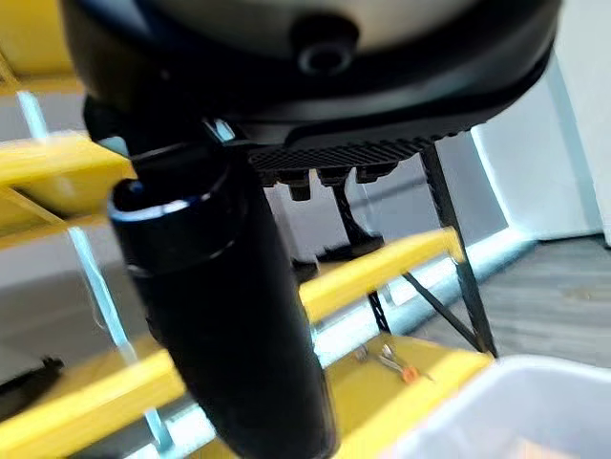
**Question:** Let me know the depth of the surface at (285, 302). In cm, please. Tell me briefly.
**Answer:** I'd say 6.9 centimeters.

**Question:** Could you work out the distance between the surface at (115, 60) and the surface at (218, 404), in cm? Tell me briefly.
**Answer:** Best guess: 7.2 centimeters.

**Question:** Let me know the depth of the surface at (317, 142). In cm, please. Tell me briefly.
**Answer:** Around 6.5 centimeters.

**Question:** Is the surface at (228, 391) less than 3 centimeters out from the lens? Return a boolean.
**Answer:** false

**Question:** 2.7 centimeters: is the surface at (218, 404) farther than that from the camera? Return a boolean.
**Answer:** true

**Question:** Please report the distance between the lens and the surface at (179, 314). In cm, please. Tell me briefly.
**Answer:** Its depth is about 6.1 centimeters.

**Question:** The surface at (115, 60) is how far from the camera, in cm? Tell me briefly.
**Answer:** About 4.7 centimeters from the camera.

